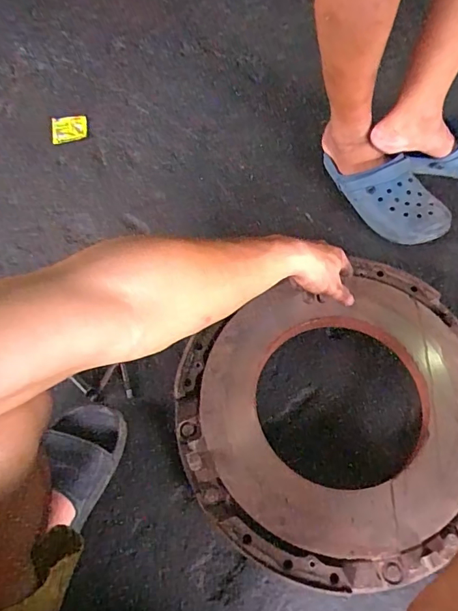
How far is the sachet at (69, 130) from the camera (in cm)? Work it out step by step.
Edge pixels: (51, 130), (88, 130)
True size ≈ 7.8 cm
Size in pixels = 88 − 51 = 37 px
Focal length ≈ 460 px
Distance from the camera = focal length × true size ÷ size in pixels = 460 × 7.8 ÷ 37 = 97.0 cm
